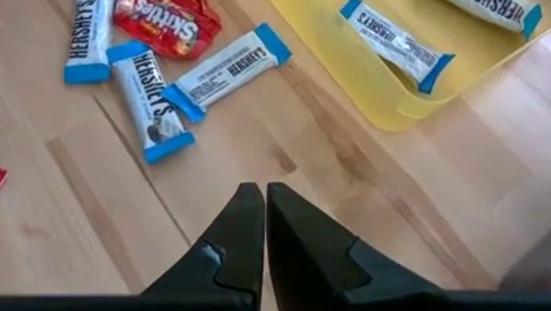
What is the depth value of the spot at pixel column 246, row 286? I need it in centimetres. Approx. 6.1 centimetres
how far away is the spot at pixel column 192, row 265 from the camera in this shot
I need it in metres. Approx. 0.066 metres
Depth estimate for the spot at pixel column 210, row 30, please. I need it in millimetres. Approx. 319 millimetres
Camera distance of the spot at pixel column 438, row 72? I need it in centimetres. Approx. 31.4 centimetres
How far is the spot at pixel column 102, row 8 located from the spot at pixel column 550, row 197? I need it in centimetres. Approx. 33.8 centimetres
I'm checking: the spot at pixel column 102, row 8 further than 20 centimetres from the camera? Yes
